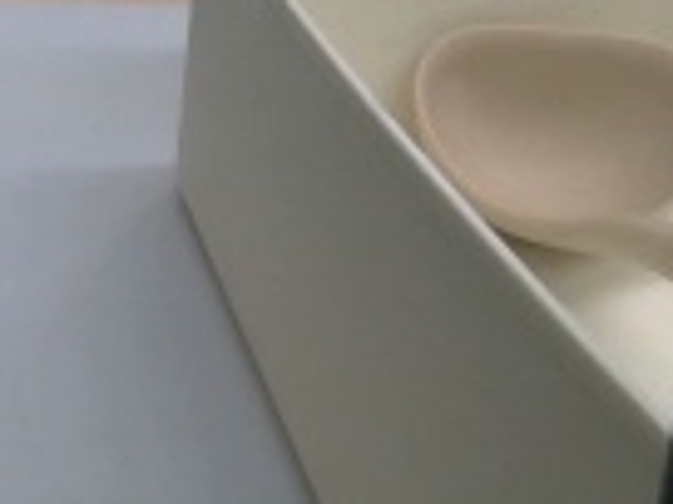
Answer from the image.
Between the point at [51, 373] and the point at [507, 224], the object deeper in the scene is the point at [507, 224].
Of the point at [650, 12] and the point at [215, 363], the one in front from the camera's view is the point at [215, 363].
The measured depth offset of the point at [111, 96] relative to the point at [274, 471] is 13.3 cm.
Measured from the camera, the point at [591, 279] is 33.5 cm away.
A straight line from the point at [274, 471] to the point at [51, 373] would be 5.8 cm long.
